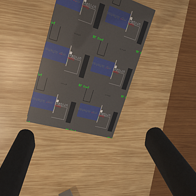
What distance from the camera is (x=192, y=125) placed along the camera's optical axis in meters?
1.273

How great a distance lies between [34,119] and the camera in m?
0.299

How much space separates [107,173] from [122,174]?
0.121 ft

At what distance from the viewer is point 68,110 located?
0.315 meters

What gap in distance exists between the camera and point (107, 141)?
1.272 ft

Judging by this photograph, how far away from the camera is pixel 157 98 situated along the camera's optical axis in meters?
0.403

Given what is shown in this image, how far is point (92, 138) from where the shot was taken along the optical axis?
0.375m

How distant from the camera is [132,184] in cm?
43.5

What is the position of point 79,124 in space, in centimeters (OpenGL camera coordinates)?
(-3.5, -4.7, -32.7)

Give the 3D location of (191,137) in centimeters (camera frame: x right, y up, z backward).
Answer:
(60.5, -26.3, -129.5)

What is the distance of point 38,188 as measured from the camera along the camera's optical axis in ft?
1.187

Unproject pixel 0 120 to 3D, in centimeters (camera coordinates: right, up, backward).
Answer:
(-17.5, -4.0, -30.8)

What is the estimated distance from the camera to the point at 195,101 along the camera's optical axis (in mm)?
1238
